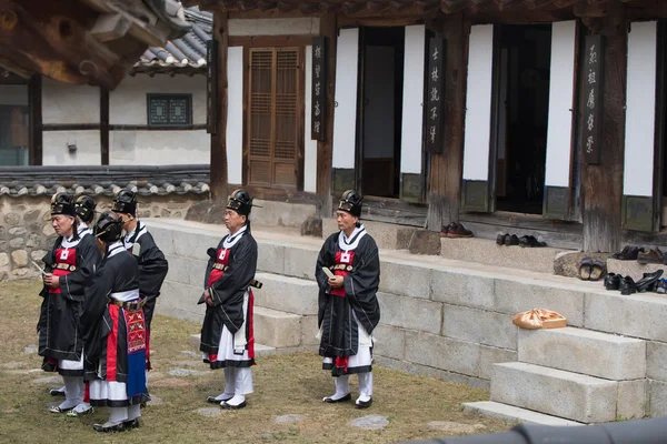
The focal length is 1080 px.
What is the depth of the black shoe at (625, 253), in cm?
1079.7
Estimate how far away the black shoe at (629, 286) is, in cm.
1004.7
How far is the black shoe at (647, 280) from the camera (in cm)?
1018.8
